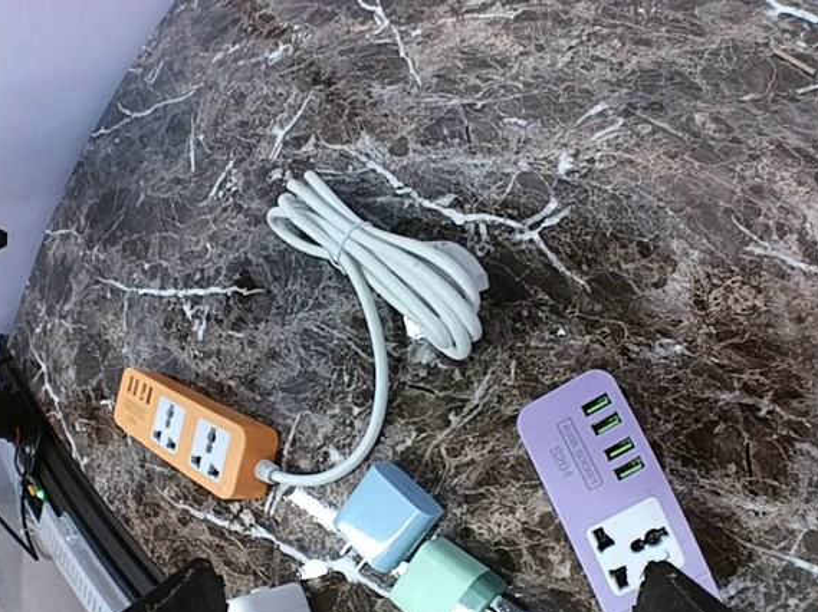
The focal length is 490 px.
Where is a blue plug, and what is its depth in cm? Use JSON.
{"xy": [388, 516], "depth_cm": 23.5}
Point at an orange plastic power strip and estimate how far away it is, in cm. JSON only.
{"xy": [206, 438], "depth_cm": 29.1}
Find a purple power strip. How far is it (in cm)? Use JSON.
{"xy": [595, 463], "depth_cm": 19.8}
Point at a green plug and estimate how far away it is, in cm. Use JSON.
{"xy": [446, 589], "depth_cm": 21.4}
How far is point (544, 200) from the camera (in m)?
0.27
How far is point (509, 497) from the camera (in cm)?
23.9
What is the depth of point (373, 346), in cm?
29.0
